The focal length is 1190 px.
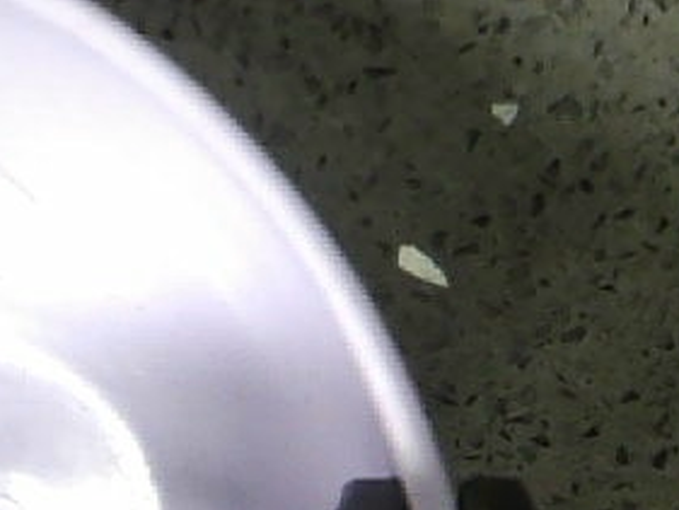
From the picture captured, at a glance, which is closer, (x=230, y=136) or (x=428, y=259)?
(x=230, y=136)

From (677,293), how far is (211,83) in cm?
6.7

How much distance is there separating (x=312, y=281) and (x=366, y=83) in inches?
1.62

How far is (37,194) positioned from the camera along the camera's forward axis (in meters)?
0.147

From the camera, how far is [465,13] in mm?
155

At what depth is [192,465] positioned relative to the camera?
0.157m

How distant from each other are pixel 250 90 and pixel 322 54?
1.1cm

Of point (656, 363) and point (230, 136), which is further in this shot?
point (656, 363)

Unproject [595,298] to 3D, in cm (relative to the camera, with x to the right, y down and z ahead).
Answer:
(3.4, 0.6, 15.6)

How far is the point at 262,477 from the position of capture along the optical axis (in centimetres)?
15.0

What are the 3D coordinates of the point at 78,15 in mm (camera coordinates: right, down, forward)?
(-24, -22, 115)

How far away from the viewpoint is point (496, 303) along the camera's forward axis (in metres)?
0.158

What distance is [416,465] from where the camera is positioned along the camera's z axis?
10.8 centimetres

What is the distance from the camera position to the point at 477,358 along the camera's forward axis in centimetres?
15.8

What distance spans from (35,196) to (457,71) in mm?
55

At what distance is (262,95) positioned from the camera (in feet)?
0.521

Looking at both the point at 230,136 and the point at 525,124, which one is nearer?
the point at 230,136

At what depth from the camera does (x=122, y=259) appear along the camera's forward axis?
0.149 metres

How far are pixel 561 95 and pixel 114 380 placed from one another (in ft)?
0.226

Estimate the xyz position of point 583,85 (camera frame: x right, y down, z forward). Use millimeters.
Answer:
(32, -22, 155)
